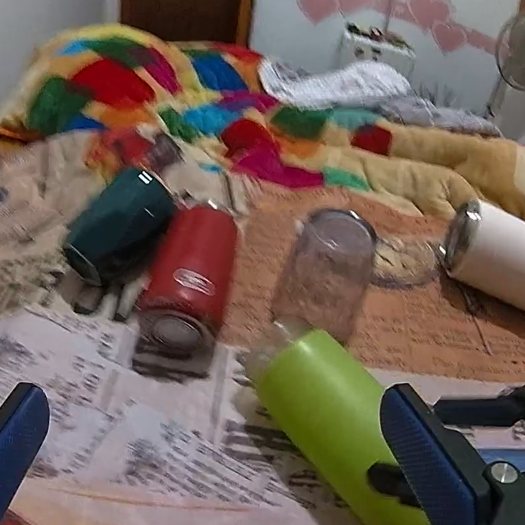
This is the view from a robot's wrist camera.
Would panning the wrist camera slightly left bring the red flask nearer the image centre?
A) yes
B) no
A)
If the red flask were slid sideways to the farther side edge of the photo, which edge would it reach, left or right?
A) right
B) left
A)
